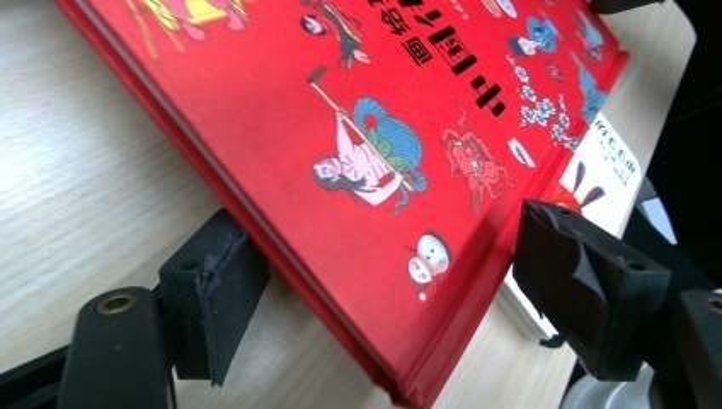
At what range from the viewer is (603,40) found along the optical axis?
206mm

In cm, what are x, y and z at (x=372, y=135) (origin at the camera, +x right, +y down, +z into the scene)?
(0.3, -1.7, 9.2)

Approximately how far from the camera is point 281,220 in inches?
2.88

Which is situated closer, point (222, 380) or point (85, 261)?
point (222, 380)

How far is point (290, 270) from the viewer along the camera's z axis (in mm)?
75

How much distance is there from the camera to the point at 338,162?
3.32 inches

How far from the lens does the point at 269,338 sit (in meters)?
0.099

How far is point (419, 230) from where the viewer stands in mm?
89

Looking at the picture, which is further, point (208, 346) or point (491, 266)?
point (491, 266)

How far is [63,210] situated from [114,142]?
22 mm

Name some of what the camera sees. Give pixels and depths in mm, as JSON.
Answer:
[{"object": "red book", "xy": [339, 128], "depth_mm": 88}]

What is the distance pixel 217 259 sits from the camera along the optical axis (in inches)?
2.55

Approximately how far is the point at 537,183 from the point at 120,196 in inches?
4.92

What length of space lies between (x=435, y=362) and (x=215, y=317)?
4.6cm

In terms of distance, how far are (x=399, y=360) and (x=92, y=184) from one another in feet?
0.282

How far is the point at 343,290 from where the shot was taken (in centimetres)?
7.4

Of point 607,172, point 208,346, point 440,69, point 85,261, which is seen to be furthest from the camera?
point 607,172

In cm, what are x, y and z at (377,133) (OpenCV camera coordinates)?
(0.4, -1.8, 9.3)
